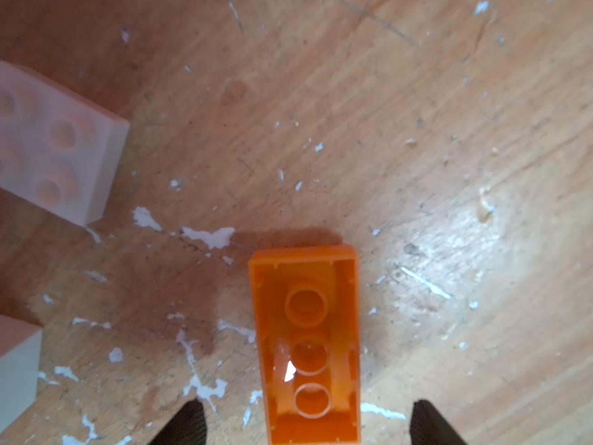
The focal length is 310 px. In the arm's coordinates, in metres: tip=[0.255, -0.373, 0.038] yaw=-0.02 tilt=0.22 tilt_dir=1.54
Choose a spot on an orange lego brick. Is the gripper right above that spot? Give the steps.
Orange lego brick: pixel (306, 345)
Going straight down, the gripper lands at: (305, 401)
Gap right in the image ≈ 0.000 m
Gap up in the image ≈ 0.018 m
Image right, in the arm's axes = (cos(yaw), sin(yaw)) = (cos(-0.02), sin(-0.02)) = (1.000, -0.020)
Image up, in the arm's axes = (-sin(yaw), cos(yaw)) = (0.020, 1.000)
Move = gap right × image right + gap up × image up = 0.000 × (1.000, -0.020) + 0.018 × (0.020, 1.000) = (0.000, 0.018) m
Goal = tip + move = (0.255, -0.373) + (0.000, 0.018) = (0.255, -0.355) m
Distance to move = √(0.000² + 0.018²) = 0.018 m
Lined up (within 0.02 m)? 0.018 < 0.02, so yes
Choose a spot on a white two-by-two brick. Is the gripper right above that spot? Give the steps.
White two-by-two brick: pixel (49, 144)
Going straight down, the gripper lands at: (305, 401)
Gap right in the image ≈ -0.070 m
Gap up in the image ≈ 0.075 m
Image right, in the arm's axes = (cos(yaw), sin(yaw)) = (cos(-0.02), sin(-0.02)) = (1.000, -0.020)
Image up, in the arm's axes = (-sin(yaw), cos(yaw)) = (0.020, 1.000)
Move = gap right × image right + gap up × image up = -0.070 × (1.000, -0.020) + 0.075 × (0.020, 1.000) = (-0.069, 0.076) m
Goal = tip + move = (0.255, -0.373) + (-0.069, 0.076) = (0.186, -0.297) m
Distance to move = √((-0.069)² + 0.076²) = 0.103 m
Lined up (within 0.02 m)? 0.103 ≥ 0.02, so no
